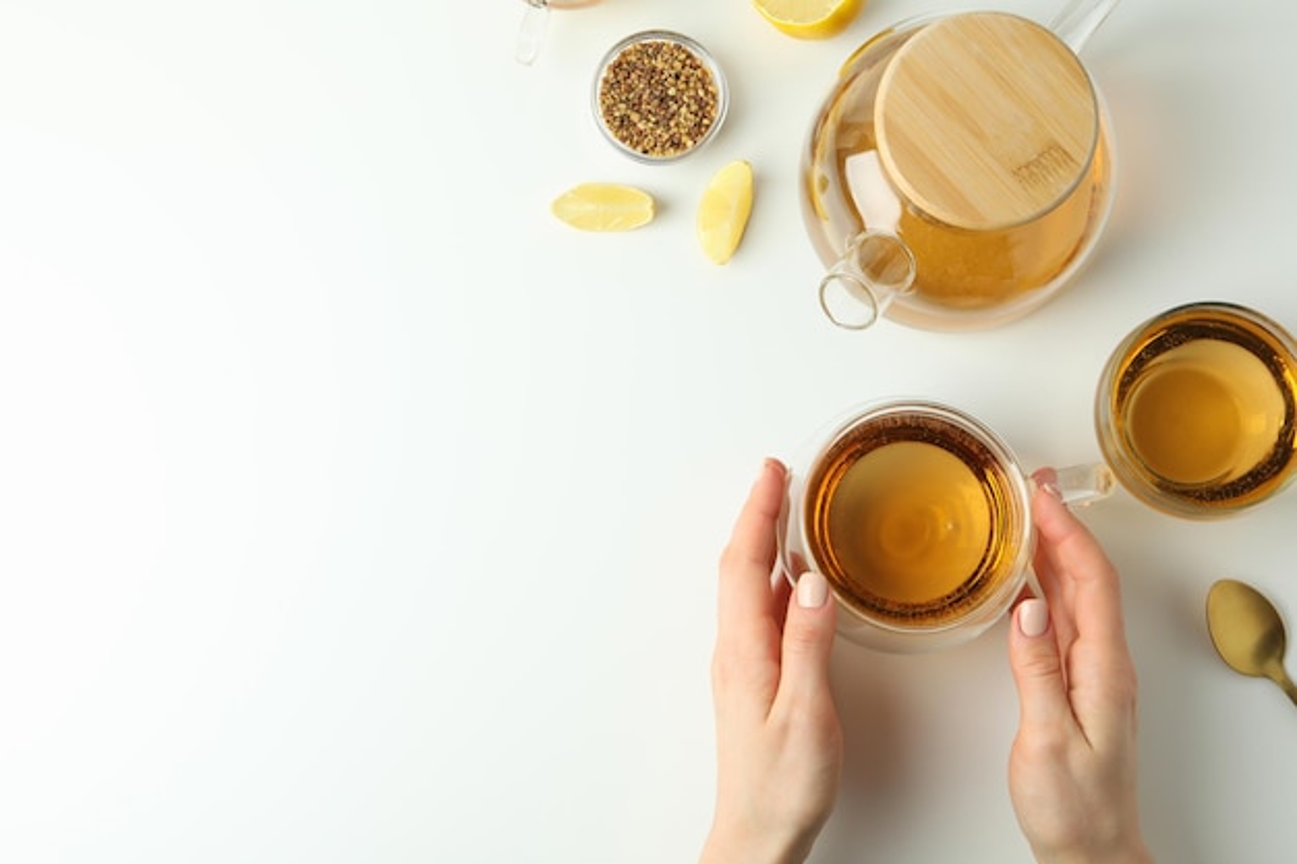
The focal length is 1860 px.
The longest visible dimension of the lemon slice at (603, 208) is 4.4 centimetres.
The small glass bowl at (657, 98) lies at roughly 80.9 centimetres from the camera.
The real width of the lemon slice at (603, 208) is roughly 2.1 centimetres.
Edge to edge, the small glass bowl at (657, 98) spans 5.9 centimetres.
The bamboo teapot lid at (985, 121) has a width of 8.5 centimetres.
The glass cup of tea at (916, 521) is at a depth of 76.5 centimetres.
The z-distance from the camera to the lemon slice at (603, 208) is 80.9 centimetres.
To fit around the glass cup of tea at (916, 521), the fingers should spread 10.1 centimetres.
